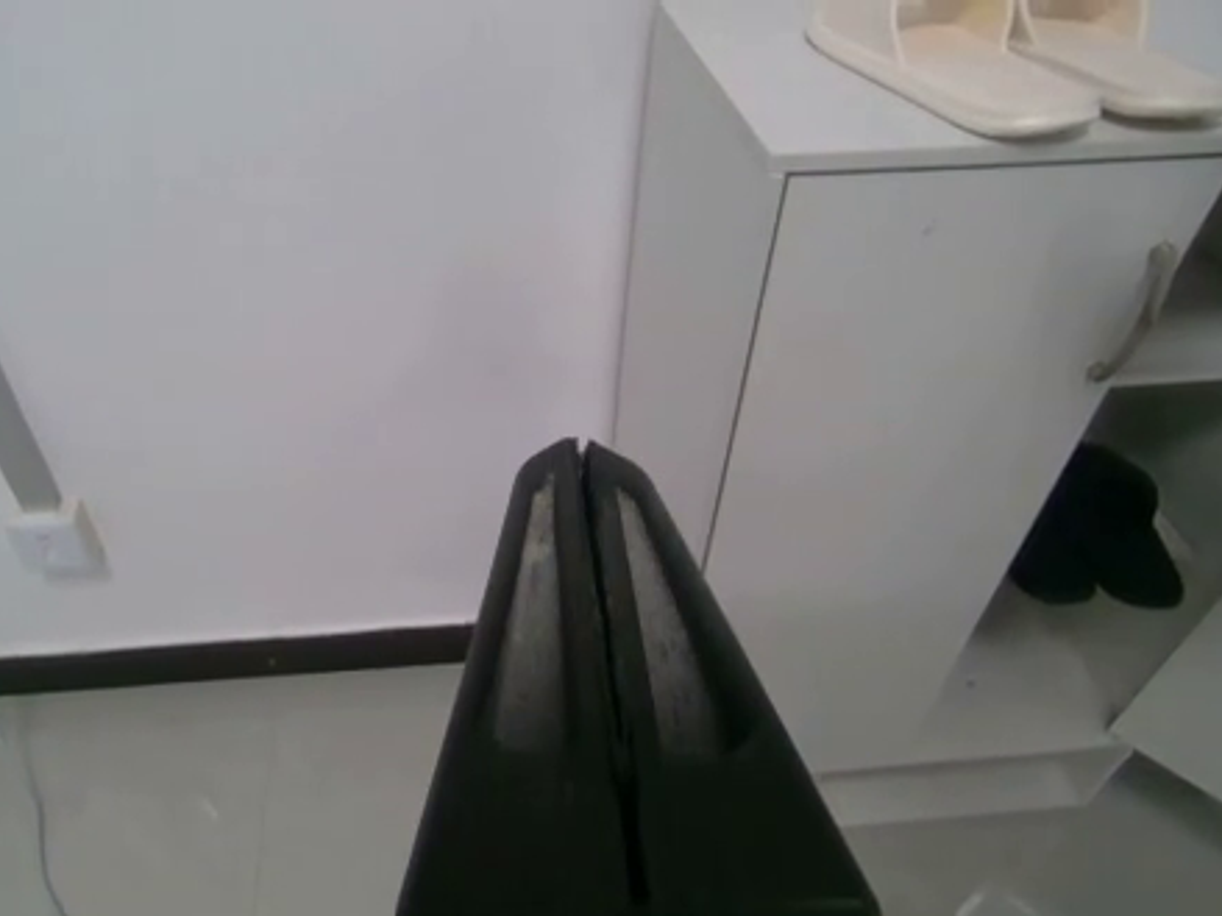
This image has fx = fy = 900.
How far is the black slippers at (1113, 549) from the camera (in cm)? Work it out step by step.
Physical size ~ 13.2 cm
Edges: (1086, 599), (1152, 482)
Apparent size = sqrt((1152 - 1086)**2 + (599 - 482)**2) = 134 px
Distance from the camera = focal length * physical size / apparent size = 900 * 13.2 / 134 = 88.7 cm
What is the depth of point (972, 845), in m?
1.075
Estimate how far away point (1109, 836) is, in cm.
108.8
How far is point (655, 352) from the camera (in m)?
0.760
